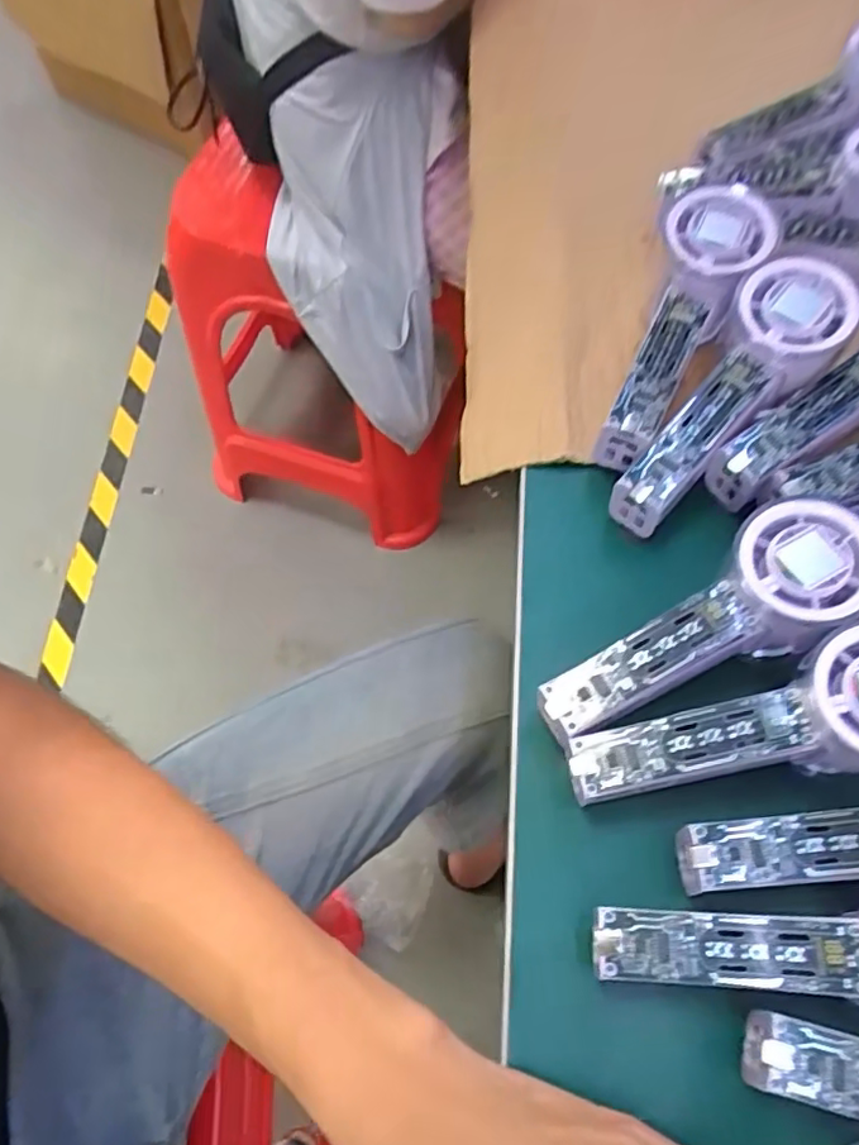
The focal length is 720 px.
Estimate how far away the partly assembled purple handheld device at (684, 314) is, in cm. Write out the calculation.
Endpoints: (697, 180), (616, 472)
True size ≈ 15.1 cm
Size in the image = √((697 - 616)² + (472 - 180)²) = 303 px
Distance from the camera = focal length × true size / size in the image = 720 × 15.1 / 303 = 35.9 cm
